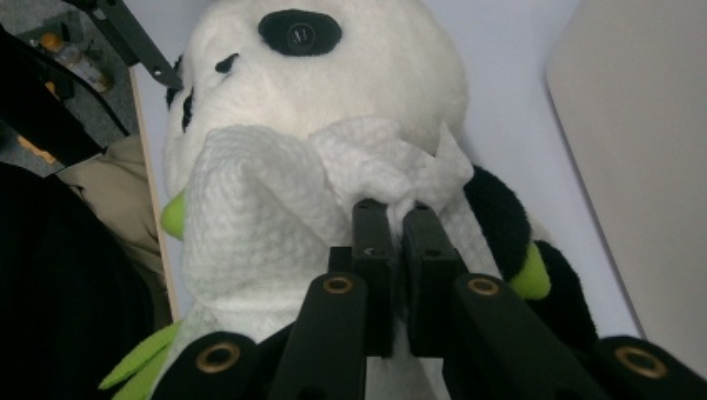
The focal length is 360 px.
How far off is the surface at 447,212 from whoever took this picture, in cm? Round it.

13

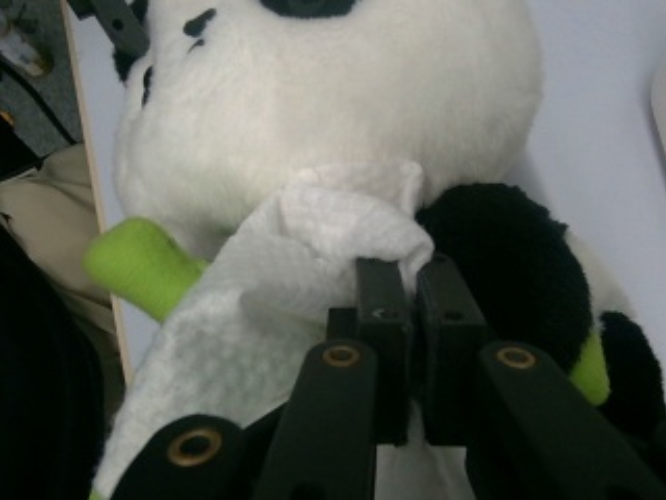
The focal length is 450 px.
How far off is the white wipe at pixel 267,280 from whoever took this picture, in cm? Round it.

10

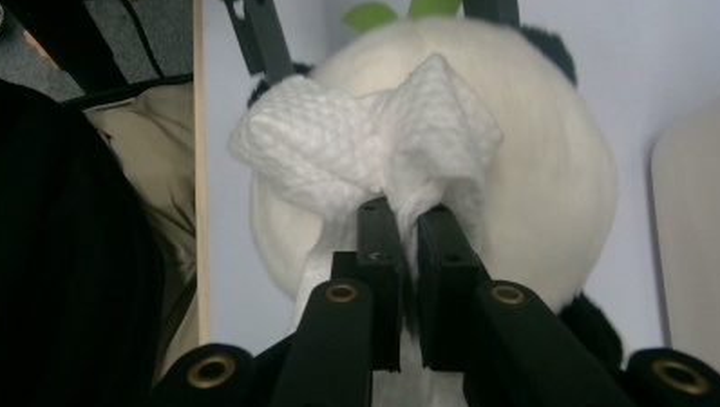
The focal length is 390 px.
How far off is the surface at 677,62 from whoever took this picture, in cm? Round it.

27

